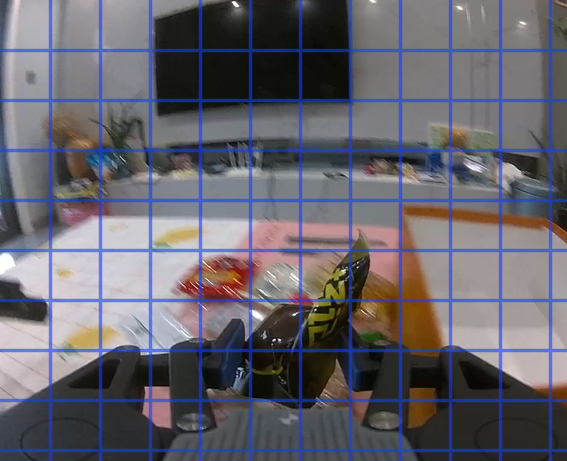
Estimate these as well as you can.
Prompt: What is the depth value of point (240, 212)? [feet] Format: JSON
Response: {"estimate_ft": 5.6}

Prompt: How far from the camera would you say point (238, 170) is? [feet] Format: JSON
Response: {"estimate_ft": 5.8}

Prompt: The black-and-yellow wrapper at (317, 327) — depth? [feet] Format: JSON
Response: {"estimate_ft": 0.3}

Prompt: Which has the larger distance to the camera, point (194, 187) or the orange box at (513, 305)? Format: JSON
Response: {"estimate": "point (194, 187)"}

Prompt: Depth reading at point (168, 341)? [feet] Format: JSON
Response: {"estimate_ft": 1.0}

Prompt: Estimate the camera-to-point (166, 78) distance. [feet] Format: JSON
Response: {"estimate_ft": 5.6}

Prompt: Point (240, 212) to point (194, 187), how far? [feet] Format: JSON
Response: {"estimate_ft": 1.0}

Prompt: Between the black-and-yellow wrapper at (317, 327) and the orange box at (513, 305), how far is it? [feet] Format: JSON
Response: {"estimate_ft": 1.2}

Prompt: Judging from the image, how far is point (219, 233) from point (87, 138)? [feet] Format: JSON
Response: {"estimate_ft": 6.4}

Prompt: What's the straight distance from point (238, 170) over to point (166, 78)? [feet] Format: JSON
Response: {"estimate_ft": 2.4}

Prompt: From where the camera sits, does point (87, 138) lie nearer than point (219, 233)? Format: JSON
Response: {"estimate": false}

